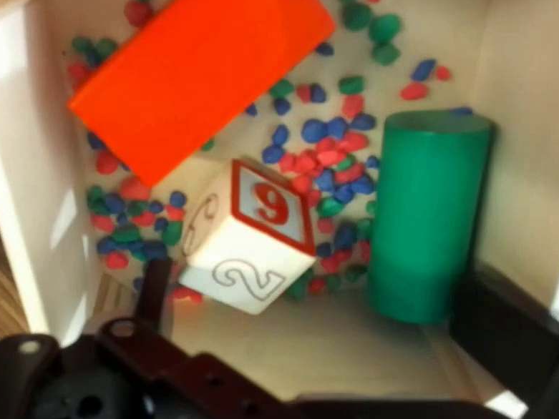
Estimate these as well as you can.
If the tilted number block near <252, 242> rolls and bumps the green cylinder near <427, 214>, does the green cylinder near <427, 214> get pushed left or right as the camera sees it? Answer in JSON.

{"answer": "right"}

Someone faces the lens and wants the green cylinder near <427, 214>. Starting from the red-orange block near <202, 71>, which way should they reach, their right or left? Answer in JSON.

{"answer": "left"}

